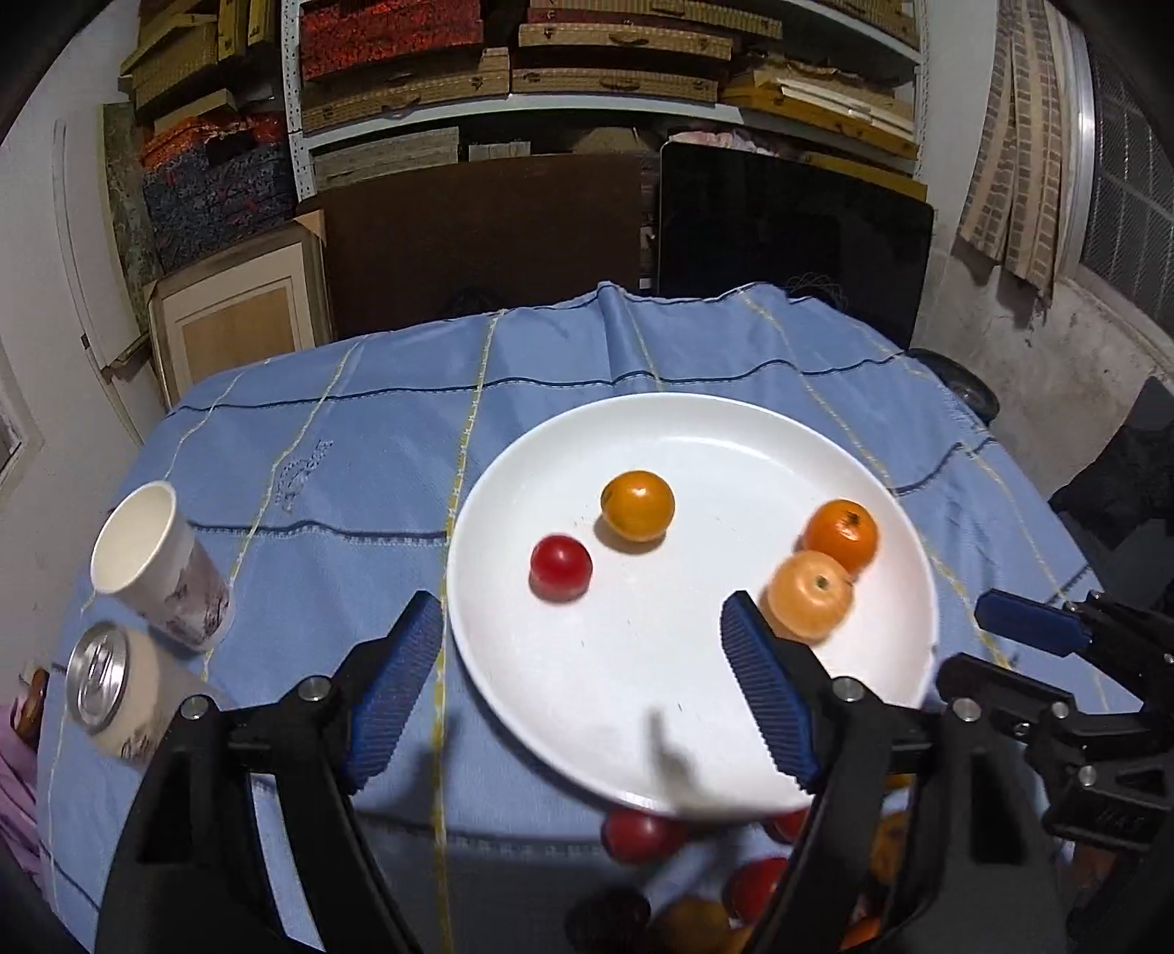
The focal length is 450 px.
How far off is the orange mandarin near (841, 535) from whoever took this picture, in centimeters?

20.3

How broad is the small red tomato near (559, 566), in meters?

0.029

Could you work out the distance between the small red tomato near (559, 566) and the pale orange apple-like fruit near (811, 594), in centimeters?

11.9

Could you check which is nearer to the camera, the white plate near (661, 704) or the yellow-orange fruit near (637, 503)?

white plate

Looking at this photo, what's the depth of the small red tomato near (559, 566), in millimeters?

205

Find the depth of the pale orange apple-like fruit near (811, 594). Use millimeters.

185

